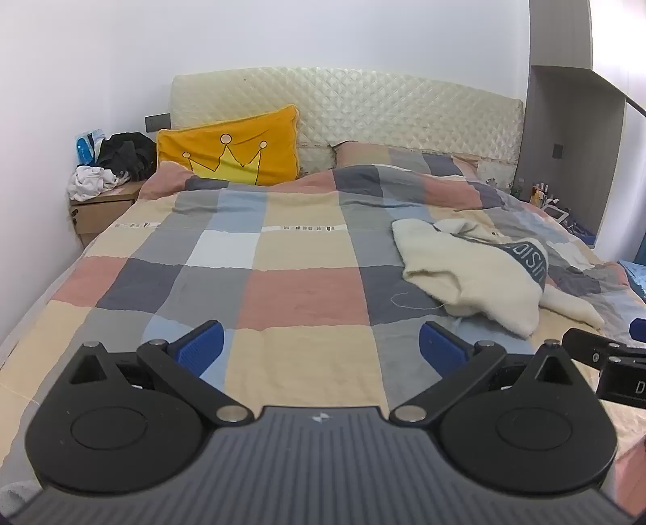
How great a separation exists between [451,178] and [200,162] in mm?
1031

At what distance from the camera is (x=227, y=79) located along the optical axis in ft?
3.833

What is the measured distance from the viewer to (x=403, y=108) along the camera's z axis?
1.232m

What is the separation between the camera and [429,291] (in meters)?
0.583

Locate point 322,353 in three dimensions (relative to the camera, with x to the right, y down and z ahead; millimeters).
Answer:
(1, 156, 454)

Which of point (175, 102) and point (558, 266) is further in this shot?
point (175, 102)

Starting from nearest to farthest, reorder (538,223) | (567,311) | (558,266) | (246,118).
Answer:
(567,311), (558,266), (538,223), (246,118)

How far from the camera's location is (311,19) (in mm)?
1108

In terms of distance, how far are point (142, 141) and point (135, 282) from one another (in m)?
1.022

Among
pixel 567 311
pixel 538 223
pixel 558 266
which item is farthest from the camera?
pixel 538 223

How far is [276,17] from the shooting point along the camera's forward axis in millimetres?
1100

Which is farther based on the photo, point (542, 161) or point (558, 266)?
point (542, 161)

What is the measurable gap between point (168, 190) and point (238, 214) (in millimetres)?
348

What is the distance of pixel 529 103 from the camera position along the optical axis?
1190 millimetres

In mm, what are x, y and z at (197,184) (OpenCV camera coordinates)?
(-458, -256, 1032)

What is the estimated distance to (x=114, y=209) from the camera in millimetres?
1087

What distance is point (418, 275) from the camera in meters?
0.629

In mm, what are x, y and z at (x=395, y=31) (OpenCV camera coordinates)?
(352, -1060, 1126)

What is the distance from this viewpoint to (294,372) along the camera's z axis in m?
0.419

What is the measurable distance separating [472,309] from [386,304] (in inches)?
6.51

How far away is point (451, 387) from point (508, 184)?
5.528ft

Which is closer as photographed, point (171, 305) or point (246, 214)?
point (171, 305)

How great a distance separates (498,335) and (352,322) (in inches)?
11.02
